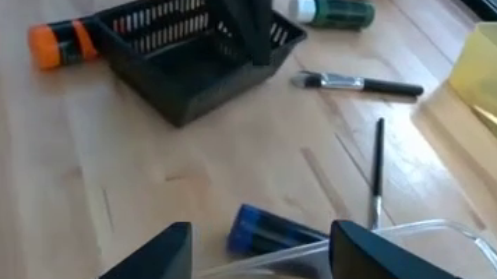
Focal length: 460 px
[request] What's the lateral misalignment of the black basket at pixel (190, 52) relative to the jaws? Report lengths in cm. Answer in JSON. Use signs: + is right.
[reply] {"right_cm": -4.7}
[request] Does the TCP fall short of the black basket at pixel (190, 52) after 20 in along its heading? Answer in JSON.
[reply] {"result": false}
